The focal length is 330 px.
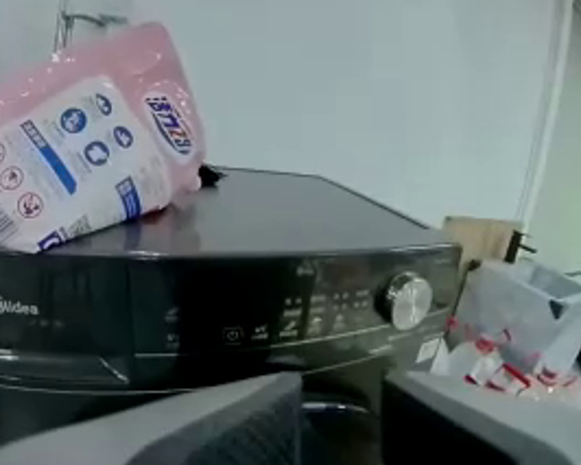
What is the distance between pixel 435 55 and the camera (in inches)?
42.19

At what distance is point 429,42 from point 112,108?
118.4cm

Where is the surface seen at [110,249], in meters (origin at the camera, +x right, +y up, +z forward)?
(-0.145, -0.015, 0.253)

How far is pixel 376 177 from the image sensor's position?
1158 millimetres

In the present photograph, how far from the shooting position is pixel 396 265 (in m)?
0.34

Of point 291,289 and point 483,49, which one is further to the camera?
point 483,49

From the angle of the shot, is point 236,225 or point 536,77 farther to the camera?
point 536,77

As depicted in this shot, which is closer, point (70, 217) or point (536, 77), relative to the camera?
point (70, 217)

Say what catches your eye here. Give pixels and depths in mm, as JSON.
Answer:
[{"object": "washing machine", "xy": [184, 284], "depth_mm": 270}]

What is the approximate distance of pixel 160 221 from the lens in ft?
1.06

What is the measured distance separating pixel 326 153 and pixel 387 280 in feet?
2.58

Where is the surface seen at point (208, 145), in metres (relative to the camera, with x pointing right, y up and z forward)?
(-0.243, 0.254, 0.945)

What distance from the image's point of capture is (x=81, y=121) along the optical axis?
0.26 m

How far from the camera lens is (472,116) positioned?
122.1 centimetres

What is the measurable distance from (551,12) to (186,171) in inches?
79.85

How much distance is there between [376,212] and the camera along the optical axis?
48.8cm

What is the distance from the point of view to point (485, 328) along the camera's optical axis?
1.29 m

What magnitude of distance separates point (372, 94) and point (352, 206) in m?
0.72
